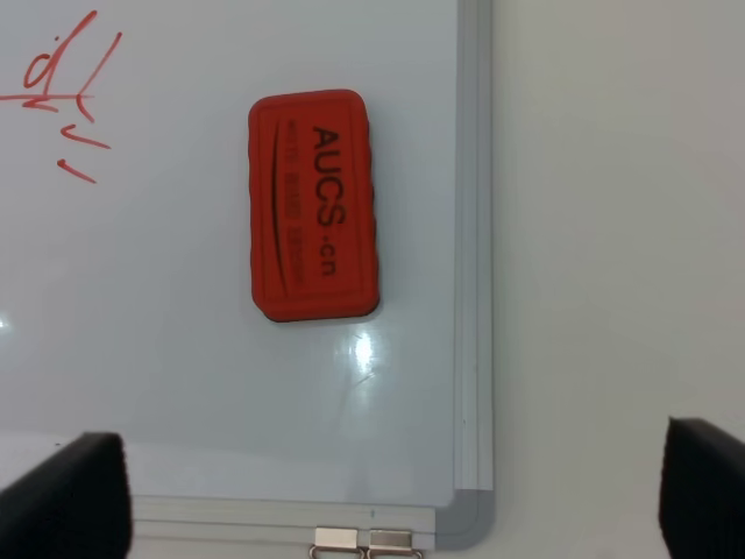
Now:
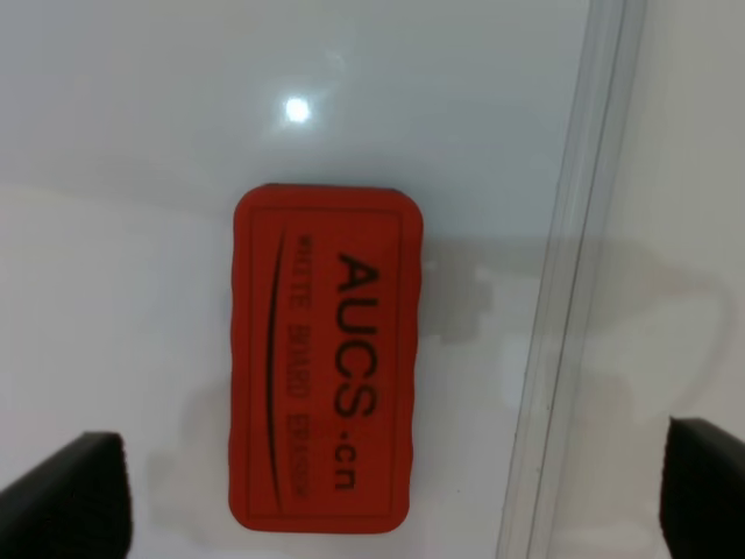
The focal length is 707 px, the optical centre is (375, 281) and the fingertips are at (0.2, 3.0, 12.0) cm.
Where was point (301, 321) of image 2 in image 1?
[292, 170]
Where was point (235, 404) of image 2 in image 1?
[252, 227]
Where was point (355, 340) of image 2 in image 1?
[327, 177]
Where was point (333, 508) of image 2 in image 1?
[322, 288]
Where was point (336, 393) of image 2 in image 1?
[318, 211]
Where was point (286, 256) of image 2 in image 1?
[281, 133]
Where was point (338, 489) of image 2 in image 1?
[324, 275]
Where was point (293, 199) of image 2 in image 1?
[283, 100]
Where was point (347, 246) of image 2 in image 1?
[317, 122]
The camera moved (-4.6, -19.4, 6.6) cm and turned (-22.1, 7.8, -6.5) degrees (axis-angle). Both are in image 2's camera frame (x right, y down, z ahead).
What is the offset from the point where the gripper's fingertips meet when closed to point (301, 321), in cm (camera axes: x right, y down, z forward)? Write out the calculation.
In image 1: (292, 170)
Lens distortion: small
Without the rotation = (292, 170) rotated by (22.1, -7.8, 6.5) degrees = (203, -169)
Disparity in y = -169 - 321 = -490 px
Pixels from centre = -169 - 281 = -450 px
Depth = (focal length * move down - pixels from centre * move ahead) / disparity = (707 * (-19.4) - (-450) * 6.6) / (-490) = (-13715.8 - (-2970)) / (-490) = -10745.8 / (-490) = 21.9 cm
Right of the camera = (x - centre x) * depth / focal length = (301 - 375) * 21.9 / 707 = -2.3 cm
Down from the camera = (y - centre y) * depth / focal length = (321 - 281) * 21.9 / 707 = 1.2 cm
Offset = (right, down, depth) - fingertips = (-2.3, 1.2, 21.9) - (0.2, 3.0, 12.0) = (-2.5, -1.8, 9.9) cm
Between the fingers? no
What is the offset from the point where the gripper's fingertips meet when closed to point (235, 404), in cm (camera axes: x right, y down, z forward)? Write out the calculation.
In image 1: (252, 227)
Lens distortion: small
Without the rotation = (252, 227) rotated by (22.1, -7.8, 6.5) degrees = (153, -101)
Disparity in y = -101 - 404 = -505 px
Pixels from centre = -101 - 281 = -382 px
Depth = (focal length * move down - pixels from centre * move ahead) / disparity = (707 * (-19.4) - (-382) * 6.6) / (-505) = (-13715.8 - (-2521.2)) / (-505) = -11194.6 / (-505) = 22.2 cm
Right of the camera = (x - centre x) * depth / focal length = (235 - 375) * 22.2 / 707 = -4.4 cm
Down from the camera = (y - centre y) * depth / focal length = (404 - 281) * 22.2 / 707 = 3.9 cm
Offset = (right, down, depth) - fingertips = (-4.4, 3.9, 22.2) - (0.2, 3.0, 12.0) = (-4.6, 0.9, 10.2) cm
Between the fingers? no
